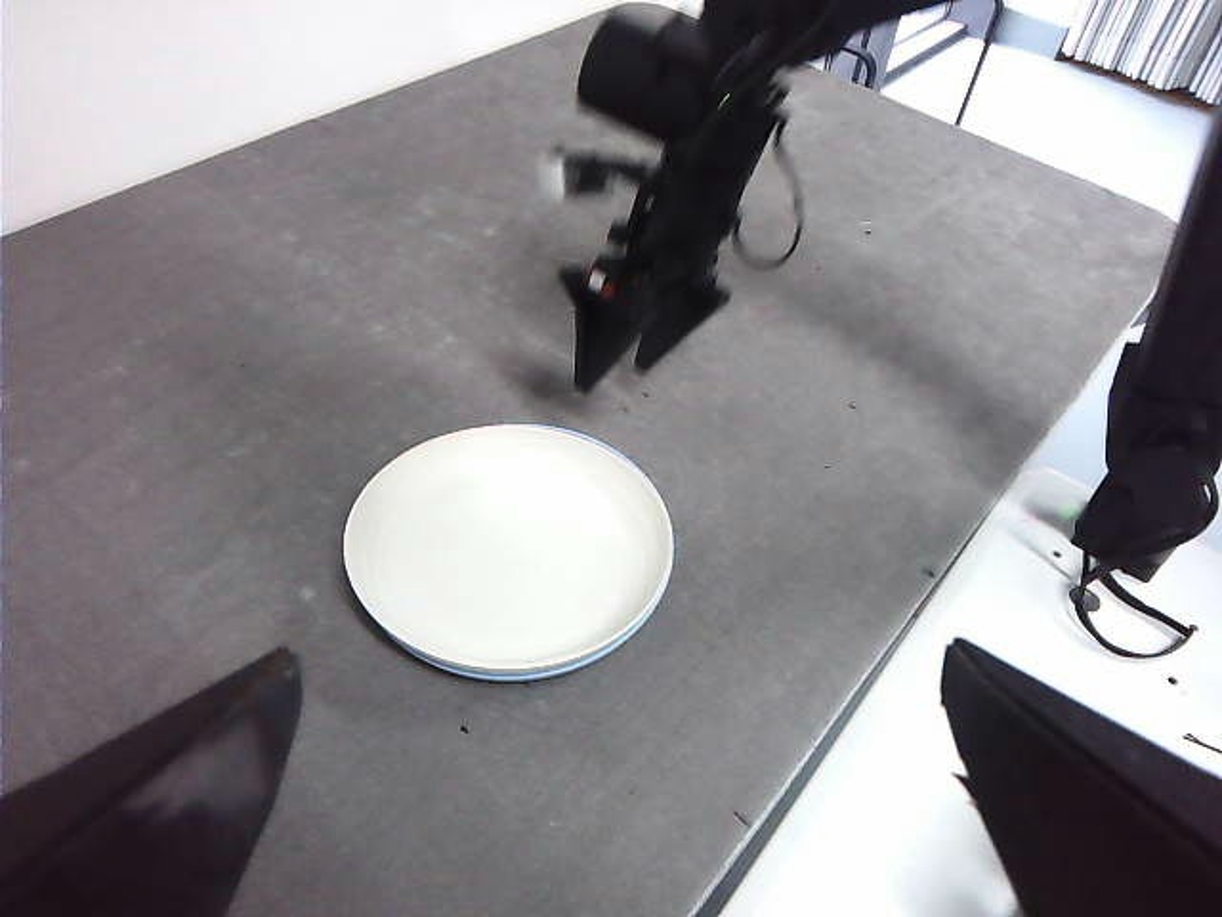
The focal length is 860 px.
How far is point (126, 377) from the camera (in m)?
0.652
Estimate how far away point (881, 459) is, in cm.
65.4
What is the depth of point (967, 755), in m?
0.114
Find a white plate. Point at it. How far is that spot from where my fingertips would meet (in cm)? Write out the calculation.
Where the fingertips would meet: at (632, 667), depth: about 12.3 cm
White plate: at (506, 547), depth: about 57.1 cm
Forward = object depth - fingertip depth = 57.1 - 12.3 = 44.8 cm
Right of the fingertips: about -7.9 cm
Down from the fingertips: about 2.8 cm
Distance = sqrt(forward^2 + right^2 + down^2) = sqrt(44.8^2 + (-7.9)^2 + 2.8^2) = 45.6 cm
